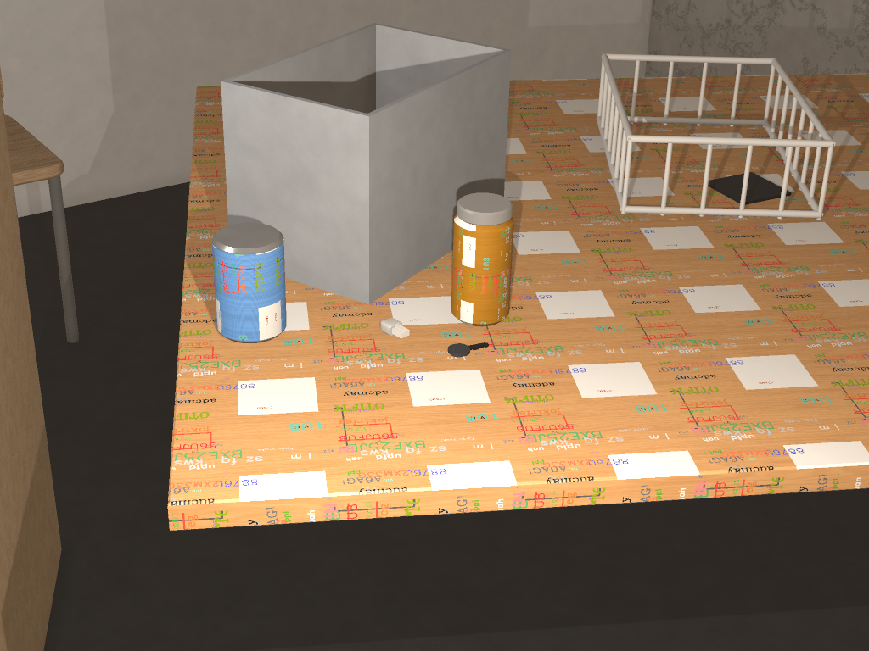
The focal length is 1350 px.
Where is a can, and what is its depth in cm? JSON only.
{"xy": [249, 282], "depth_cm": 138.6}
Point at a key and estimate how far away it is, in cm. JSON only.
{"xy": [464, 348], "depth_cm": 141.6}
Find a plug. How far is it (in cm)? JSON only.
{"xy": [394, 328], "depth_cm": 144.0}
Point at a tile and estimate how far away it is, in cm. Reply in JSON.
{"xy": [754, 191], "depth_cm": 181.9}
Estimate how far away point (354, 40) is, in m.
1.69
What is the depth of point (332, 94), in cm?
167.6
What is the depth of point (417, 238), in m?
1.56
